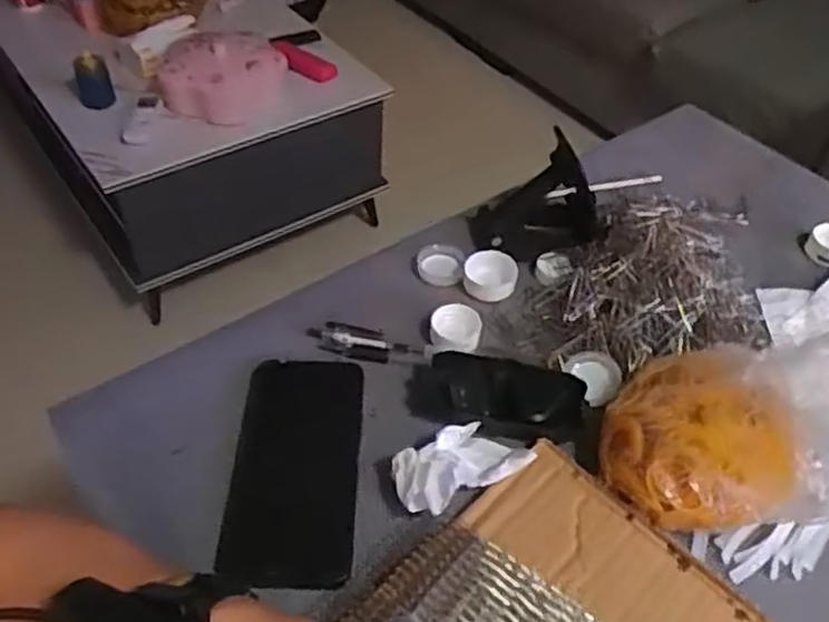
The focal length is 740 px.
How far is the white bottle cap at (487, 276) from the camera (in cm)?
61.5
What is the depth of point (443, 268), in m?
0.63
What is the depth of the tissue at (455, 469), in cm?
47.2
